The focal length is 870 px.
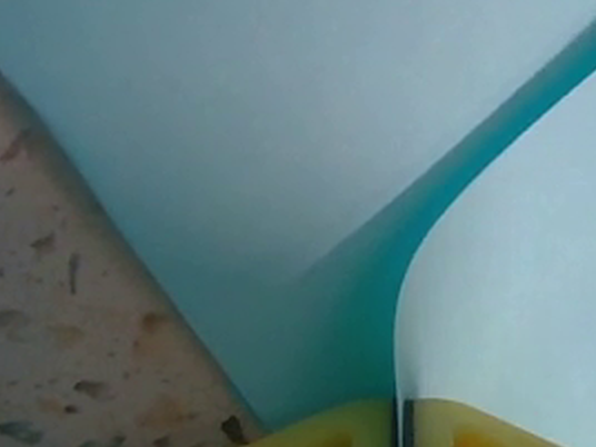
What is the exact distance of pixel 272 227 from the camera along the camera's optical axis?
86mm

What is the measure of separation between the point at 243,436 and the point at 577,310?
4.1 cm

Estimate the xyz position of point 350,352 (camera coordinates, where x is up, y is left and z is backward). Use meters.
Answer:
(-0.013, -0.006, -0.093)

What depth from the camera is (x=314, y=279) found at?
8.9cm

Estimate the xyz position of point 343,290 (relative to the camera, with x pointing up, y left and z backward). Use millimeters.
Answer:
(-7, -5, -91)

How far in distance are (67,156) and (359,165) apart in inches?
1.09

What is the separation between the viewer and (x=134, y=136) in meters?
0.080

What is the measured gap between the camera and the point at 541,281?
0.098 metres

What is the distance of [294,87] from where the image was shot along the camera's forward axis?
8.3 cm

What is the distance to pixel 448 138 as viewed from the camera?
9.0 centimetres

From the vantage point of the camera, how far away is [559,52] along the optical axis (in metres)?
0.091

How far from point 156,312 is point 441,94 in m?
0.036

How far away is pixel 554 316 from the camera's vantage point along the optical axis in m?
0.099

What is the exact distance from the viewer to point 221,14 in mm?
79

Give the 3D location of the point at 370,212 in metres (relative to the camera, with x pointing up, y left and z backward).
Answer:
(0.001, -0.008, -0.089)

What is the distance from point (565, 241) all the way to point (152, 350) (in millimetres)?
47

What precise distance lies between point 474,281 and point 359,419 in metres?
0.020

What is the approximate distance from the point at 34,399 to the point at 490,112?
5.3 cm
